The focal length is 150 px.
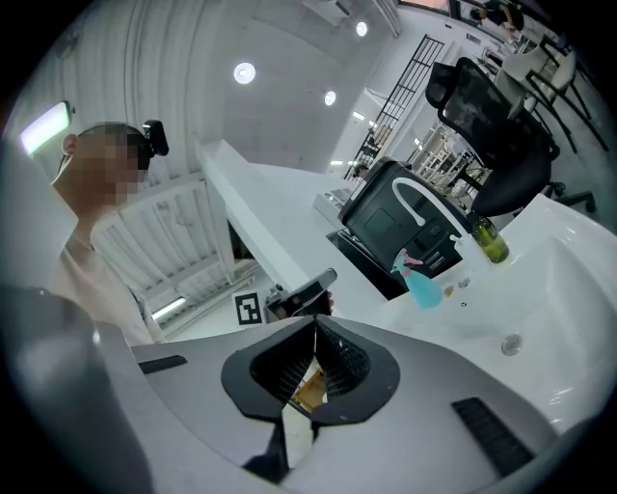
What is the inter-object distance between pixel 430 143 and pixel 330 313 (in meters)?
6.307

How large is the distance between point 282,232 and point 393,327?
0.585 m

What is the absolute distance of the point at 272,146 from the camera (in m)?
3.716

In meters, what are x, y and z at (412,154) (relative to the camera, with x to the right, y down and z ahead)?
(3.650, -3.434, 4.418)

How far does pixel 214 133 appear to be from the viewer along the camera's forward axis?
0.958 m

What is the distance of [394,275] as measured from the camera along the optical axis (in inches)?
32.13

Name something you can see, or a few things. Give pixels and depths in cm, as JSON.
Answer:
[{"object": "faucet", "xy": [436, 200], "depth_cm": 27.4}, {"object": "black cabinet", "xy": [386, 227], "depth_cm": 77.5}]

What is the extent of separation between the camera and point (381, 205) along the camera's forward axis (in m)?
0.762

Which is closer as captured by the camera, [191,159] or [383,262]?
[383,262]

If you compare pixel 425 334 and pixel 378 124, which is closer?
pixel 425 334

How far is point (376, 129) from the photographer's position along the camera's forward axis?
438.6cm

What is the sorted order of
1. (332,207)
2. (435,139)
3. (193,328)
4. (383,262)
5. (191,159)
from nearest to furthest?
(383,262) < (191,159) < (332,207) < (193,328) < (435,139)

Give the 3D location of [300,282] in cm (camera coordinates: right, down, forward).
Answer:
(-6.6, 15.9, 61.7)

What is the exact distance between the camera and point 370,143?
4735mm

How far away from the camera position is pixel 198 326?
2.715m

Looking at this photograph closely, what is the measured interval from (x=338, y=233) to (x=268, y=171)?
2374 millimetres

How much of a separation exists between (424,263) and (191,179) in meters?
2.122

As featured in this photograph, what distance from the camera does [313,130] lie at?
4.177 metres
